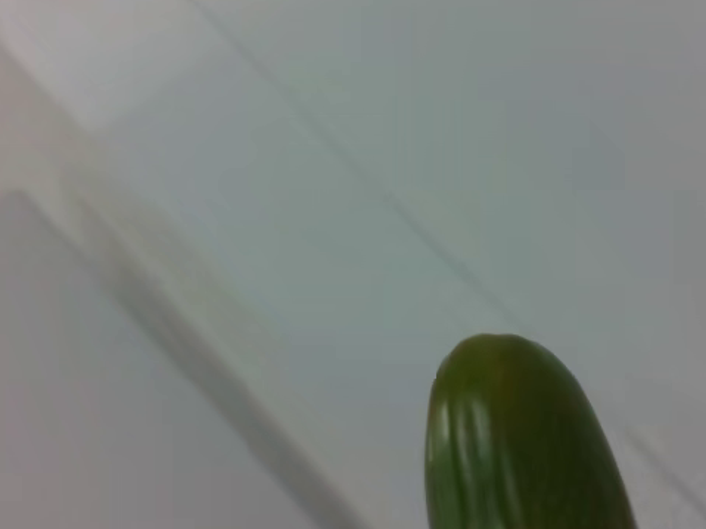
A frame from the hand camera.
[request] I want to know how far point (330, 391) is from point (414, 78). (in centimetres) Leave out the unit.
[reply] 47.4
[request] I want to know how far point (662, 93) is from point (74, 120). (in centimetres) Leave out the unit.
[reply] 72.3
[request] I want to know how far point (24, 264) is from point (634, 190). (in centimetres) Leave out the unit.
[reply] 110.5
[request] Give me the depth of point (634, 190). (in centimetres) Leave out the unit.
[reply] 42.6
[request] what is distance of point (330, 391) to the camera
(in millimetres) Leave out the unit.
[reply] 900
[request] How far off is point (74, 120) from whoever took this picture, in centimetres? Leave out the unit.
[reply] 95.7
